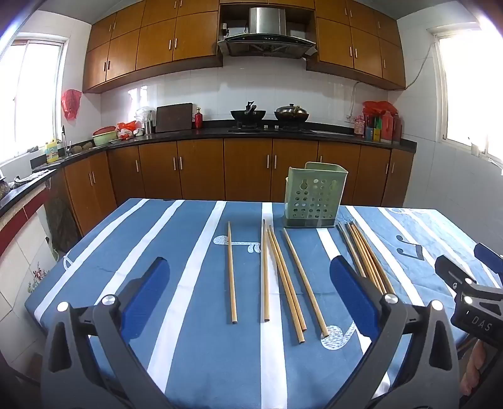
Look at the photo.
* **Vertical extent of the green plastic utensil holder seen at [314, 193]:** 5.7 inches.
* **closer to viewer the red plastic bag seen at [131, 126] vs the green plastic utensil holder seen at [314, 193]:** The green plastic utensil holder.
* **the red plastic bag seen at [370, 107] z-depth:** 66.4 inches.
